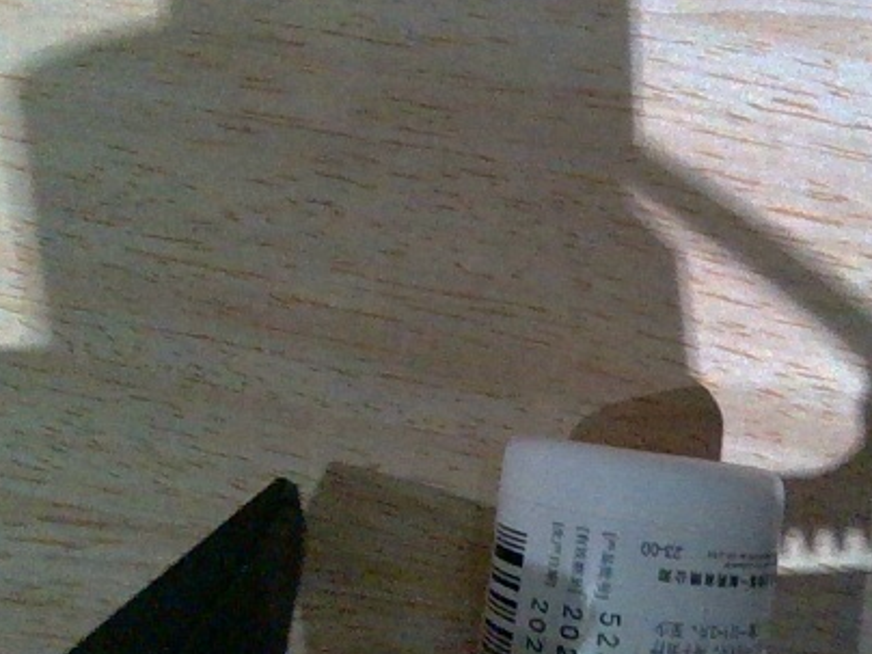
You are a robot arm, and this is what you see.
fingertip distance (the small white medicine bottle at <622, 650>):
2.2 cm.
